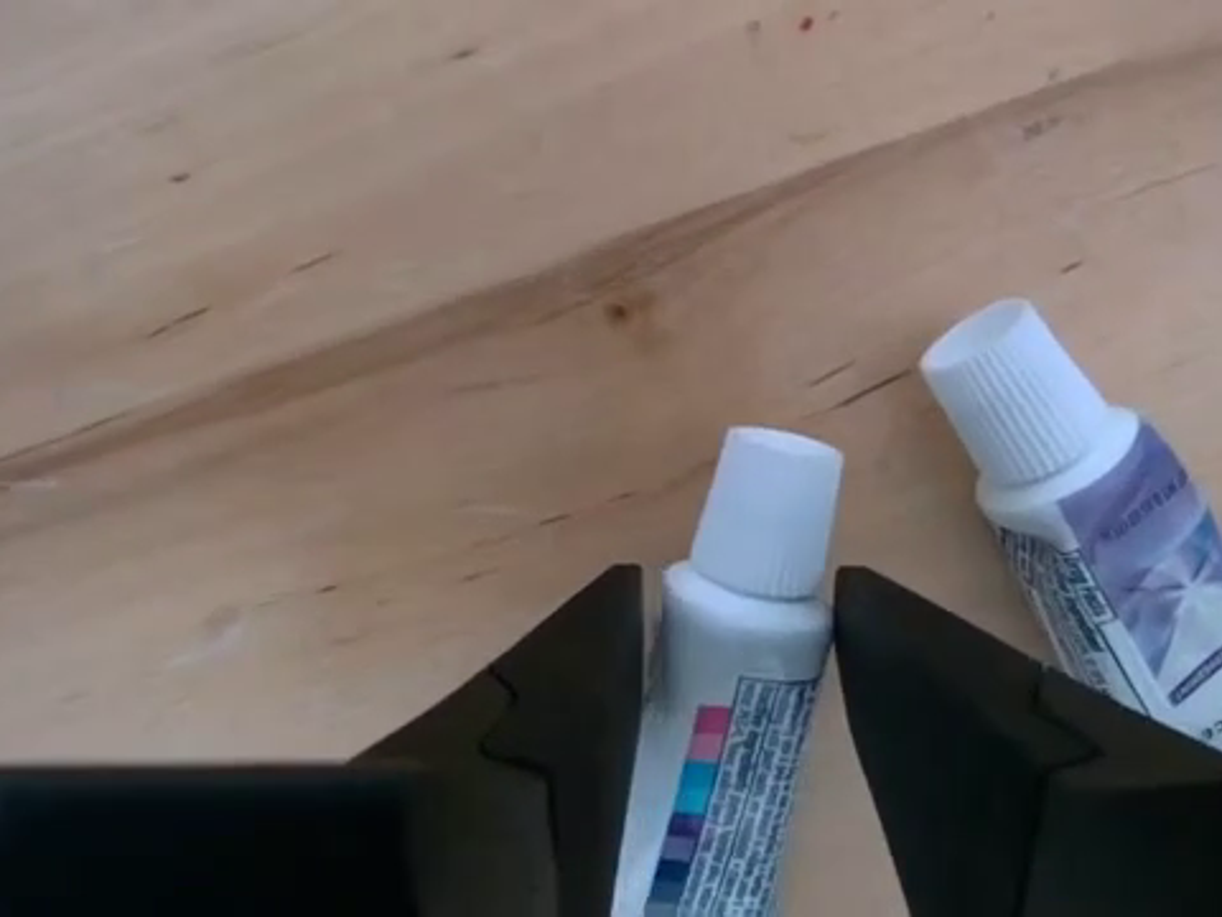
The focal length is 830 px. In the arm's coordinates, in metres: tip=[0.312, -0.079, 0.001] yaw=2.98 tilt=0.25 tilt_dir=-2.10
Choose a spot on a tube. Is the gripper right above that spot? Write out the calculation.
Tube: at (724, 668)
Spot straight below the gripper: (745, 610)
Error right in the image ≈ -0.006 m
Error up in the image ≈ -0.003 m
Image right, in the arm's axes = (cos(yaw), sin(yaw)) = (cos(2.98), sin(2.98)) = (-0.987, 0.161)
Image up, in the arm's axes = (-sin(yaw), cos(yaw)) = (-0.161, -0.987)
Move = error right * image right + error up * image up = -0.006 * (-0.987, 0.161) + (-0.003) * (-0.161, -0.987) = (0.006, 0.002) m
New position = tip + move = (0.312, -0.079) + (0.006, 0.002) = (0.318, -0.077) m
Length of the move = sqrt(0.006^2 + 0.002^2) = 0.006 m
Lined up (within 0.02 m)? 0.006 < 0.02, so yes
